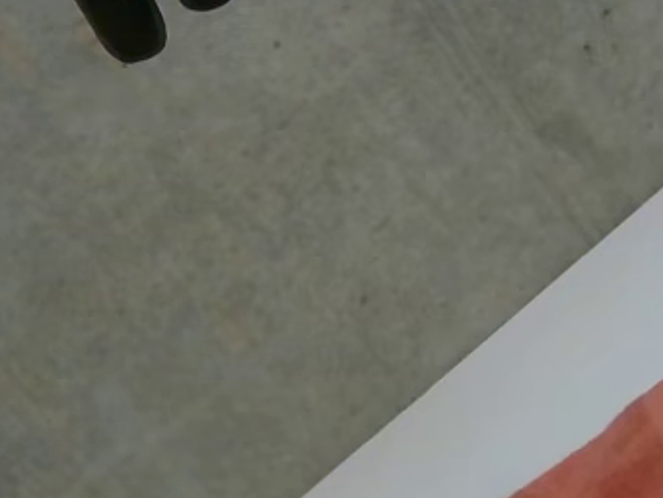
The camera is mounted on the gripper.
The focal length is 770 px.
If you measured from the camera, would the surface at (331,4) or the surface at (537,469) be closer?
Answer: The surface at (537,469)
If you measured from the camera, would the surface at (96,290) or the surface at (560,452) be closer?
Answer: The surface at (560,452)
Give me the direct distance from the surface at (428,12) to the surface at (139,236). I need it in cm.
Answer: 31.1 cm
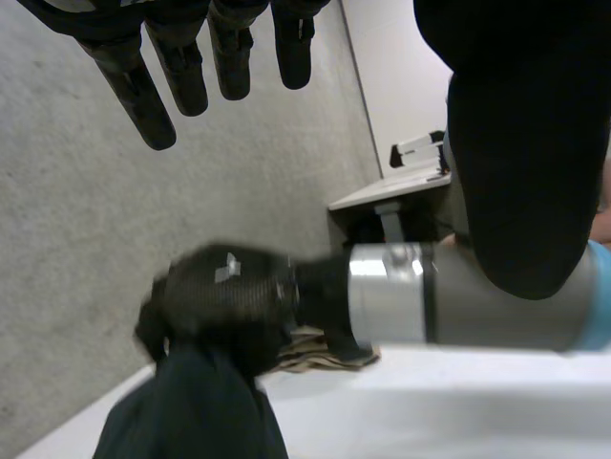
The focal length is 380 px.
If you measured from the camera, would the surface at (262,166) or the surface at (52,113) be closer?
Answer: The surface at (52,113)
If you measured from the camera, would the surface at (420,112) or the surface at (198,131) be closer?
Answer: The surface at (198,131)
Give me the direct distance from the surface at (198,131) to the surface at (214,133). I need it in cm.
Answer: 7.4 cm
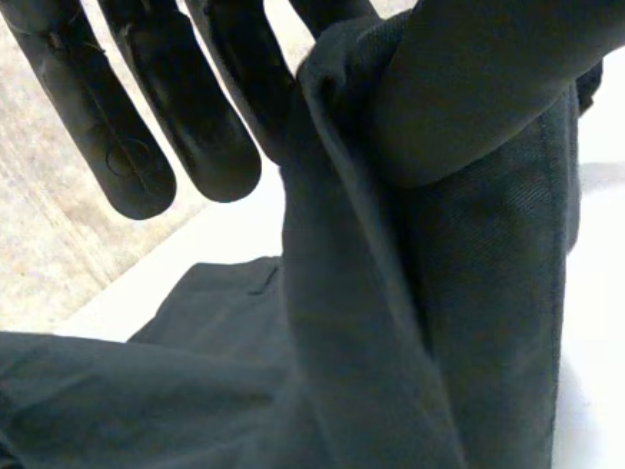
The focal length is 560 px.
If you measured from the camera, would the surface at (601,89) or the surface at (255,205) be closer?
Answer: The surface at (601,89)
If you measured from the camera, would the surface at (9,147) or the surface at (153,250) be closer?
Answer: The surface at (9,147)
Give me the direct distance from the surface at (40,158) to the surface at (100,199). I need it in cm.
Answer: 9.7 cm
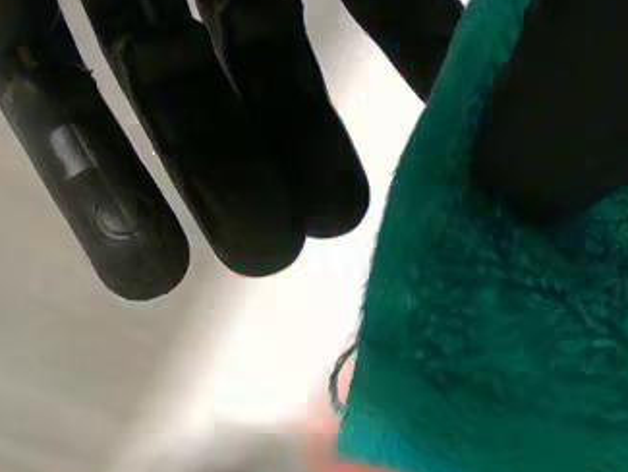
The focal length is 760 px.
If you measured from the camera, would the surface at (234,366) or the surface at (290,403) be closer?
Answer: The surface at (290,403)
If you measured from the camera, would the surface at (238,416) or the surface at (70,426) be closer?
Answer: The surface at (238,416)
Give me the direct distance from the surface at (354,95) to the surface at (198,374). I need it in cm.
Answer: 23.6 cm
